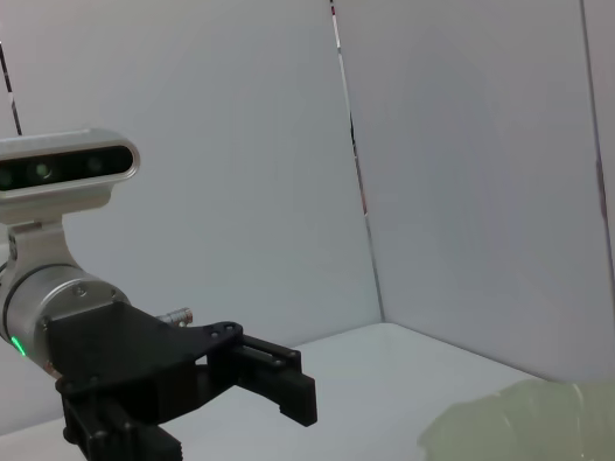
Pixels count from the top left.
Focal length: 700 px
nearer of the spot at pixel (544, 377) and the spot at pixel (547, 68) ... the spot at pixel (547, 68)
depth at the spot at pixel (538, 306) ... 675 mm
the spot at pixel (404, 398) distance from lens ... 702 mm
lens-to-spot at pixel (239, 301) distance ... 898 mm
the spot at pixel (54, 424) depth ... 792 mm
